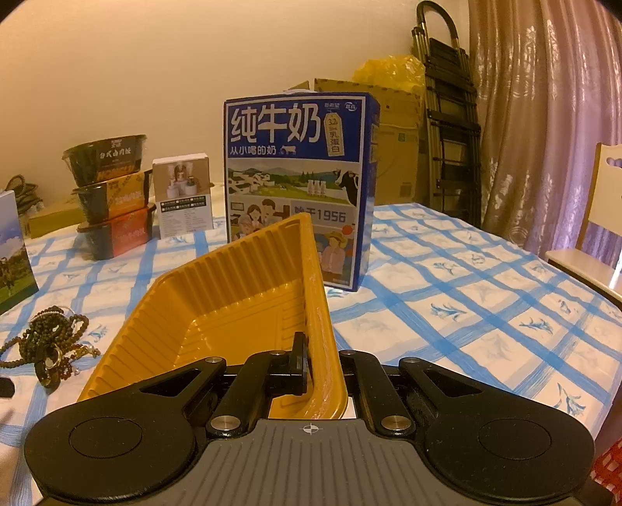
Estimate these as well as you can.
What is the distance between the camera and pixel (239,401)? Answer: Approx. 65 millimeters.
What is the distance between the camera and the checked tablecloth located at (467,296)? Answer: Approx. 406 millimeters.
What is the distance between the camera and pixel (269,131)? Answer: Approx. 371 millimeters.
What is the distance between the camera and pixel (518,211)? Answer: Approx. 1313 millimeters.
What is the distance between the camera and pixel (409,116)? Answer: Approx. 817 millimeters.
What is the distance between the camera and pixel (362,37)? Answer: Approx. 1104 millimeters.
